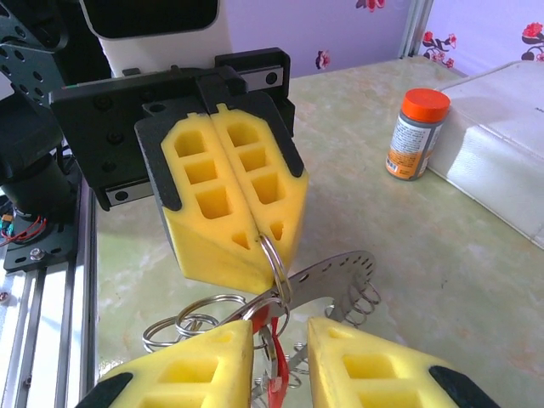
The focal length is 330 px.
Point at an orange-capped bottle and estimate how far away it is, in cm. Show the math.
Location: (423, 110)
Endpoints: (402, 179), (430, 89)
Size in the image = sqrt((430 - 402)^2 + (179 - 89)^2) = 94 px
Actual size ≈ 11.6 cm
Depth = focal length * actual size / size in the image = 330 * 11.6 / 94 = 40.7 cm
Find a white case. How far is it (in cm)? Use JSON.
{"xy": [488, 153], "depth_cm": 37.5}
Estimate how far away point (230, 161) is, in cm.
11.2
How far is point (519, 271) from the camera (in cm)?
34.4
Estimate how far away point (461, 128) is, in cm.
39.4
